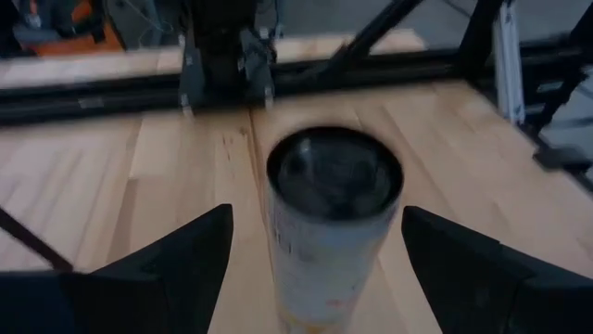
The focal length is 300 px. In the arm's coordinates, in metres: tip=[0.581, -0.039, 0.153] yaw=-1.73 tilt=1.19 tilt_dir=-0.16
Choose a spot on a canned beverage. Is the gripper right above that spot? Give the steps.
Canned beverage: at (330, 223)
Spot straight below the gripper: (326, 222)
Error right in the image ≈ 0.001 m
Error up in the image ≈ -0.003 m
Image right, in the arm's axes = (cos(yaw), sin(yaw)) = (cos(-1.73), sin(-1.73)) = (-0.159, -0.987)
Image up, in the arm's axes = (-sin(yaw), cos(yaw)) = (0.987, -0.159)
Move = error right * image right + error up * image up = 0.001 * (-0.159, -0.987) + (-0.003) * (0.987, -0.159) = (-0.003, -0.001) m
New position = tip + move = (0.581, -0.039) + (-0.003, -0.001) = (0.578, -0.040) m
Distance to move = sqrt((-0.003)^2 + (-0.001)^2) = 0.003 m
Lined up (within 0.02 m)? 0.003 < 0.02, so yes
